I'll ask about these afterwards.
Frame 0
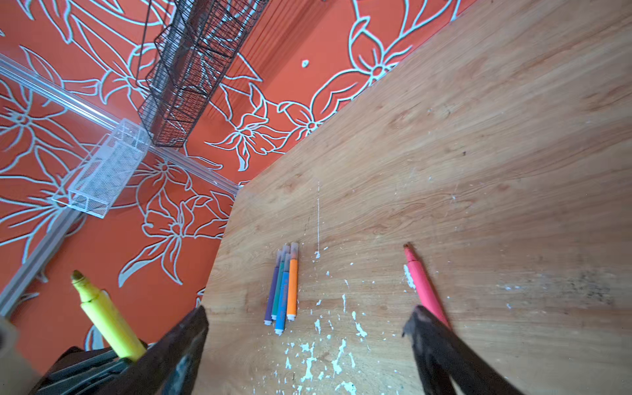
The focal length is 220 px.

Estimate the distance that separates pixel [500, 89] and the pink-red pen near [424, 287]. 10.0 in
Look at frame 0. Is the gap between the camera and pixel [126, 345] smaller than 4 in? no
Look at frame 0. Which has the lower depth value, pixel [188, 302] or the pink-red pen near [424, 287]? the pink-red pen near [424, 287]
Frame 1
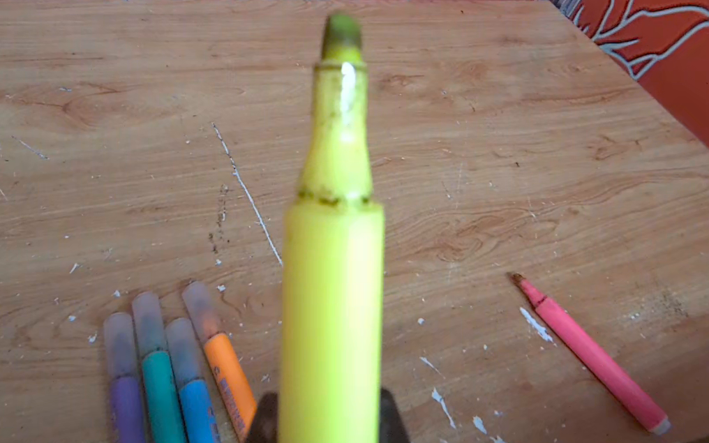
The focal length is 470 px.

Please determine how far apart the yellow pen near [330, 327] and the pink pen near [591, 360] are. 13.5 in
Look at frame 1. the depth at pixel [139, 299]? 11.2 in
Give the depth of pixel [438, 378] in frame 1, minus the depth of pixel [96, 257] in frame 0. -12.6 in
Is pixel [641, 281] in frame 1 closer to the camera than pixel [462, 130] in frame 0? no
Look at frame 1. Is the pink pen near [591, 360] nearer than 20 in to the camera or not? yes
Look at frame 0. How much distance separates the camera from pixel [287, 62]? 21.4 in
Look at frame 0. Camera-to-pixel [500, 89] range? 11.1 in
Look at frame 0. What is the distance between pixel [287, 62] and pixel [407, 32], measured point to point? 10.7 in
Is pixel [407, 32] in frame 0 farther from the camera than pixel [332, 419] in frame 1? yes
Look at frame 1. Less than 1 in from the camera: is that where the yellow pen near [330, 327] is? no
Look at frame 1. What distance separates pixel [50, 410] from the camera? 9.9 in
